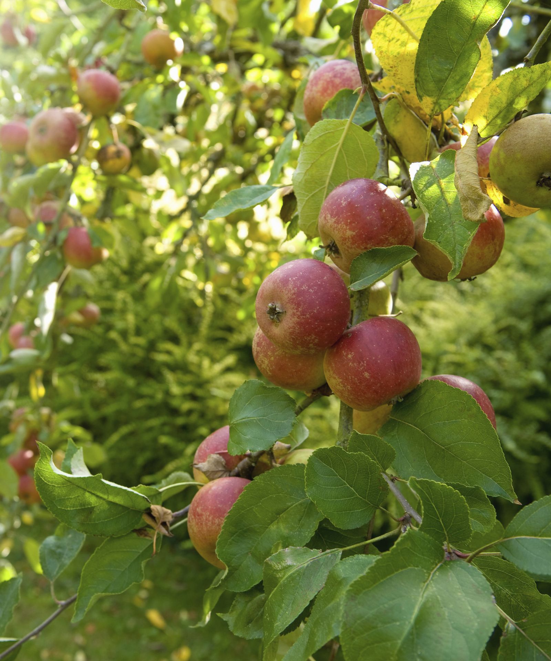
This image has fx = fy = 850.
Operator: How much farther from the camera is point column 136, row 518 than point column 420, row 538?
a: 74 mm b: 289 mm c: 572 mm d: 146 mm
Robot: d
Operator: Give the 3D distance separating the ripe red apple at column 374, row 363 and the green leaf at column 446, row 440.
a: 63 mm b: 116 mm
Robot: a
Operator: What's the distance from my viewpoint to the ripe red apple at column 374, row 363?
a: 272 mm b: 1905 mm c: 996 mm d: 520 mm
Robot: d
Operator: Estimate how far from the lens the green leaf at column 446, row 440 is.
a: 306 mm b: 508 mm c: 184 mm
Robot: b
